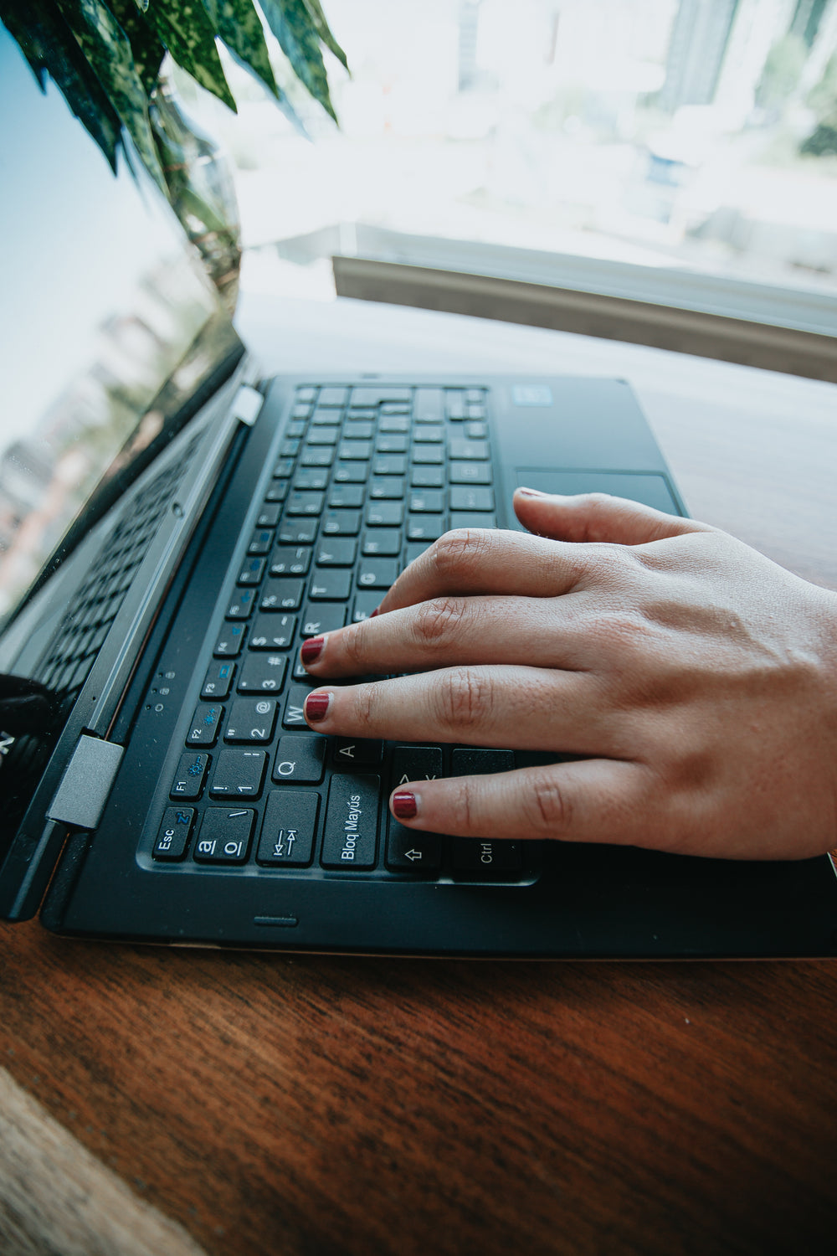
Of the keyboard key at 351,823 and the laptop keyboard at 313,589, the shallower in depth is the keyboard key.
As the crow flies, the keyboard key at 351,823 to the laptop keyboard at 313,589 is 0.099 meters.
